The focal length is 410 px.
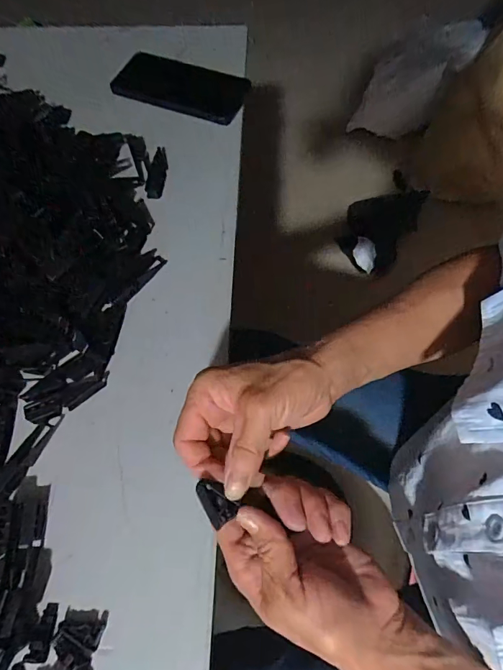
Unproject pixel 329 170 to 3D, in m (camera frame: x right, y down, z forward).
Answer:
(0.210, -0.439, 1.114)

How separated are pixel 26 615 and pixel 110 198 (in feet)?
1.207

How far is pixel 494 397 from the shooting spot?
0.220 meters

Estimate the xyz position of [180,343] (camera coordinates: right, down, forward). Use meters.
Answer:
(-0.064, 0.008, 0.374)

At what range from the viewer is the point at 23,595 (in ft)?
0.903

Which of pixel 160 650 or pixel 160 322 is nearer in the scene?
pixel 160 650

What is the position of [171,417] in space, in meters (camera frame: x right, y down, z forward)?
(-0.067, 0.069, 0.342)

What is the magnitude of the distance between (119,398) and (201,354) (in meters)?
0.079

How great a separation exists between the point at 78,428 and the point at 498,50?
111.0 centimetres

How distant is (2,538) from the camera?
28.8 cm

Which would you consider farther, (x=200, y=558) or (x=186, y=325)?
(x=186, y=325)

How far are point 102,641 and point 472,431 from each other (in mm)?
277

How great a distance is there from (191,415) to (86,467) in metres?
0.126

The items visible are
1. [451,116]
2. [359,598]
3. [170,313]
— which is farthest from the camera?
[451,116]

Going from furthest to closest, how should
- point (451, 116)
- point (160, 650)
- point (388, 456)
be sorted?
point (451, 116), point (388, 456), point (160, 650)

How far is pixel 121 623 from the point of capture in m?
0.279

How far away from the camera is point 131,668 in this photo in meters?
0.267

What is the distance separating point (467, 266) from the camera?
1.087 ft

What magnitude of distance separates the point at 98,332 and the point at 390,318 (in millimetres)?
249

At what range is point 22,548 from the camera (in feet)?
0.953

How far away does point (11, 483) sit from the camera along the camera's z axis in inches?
12.33

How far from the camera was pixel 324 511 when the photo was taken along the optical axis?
0.812 feet
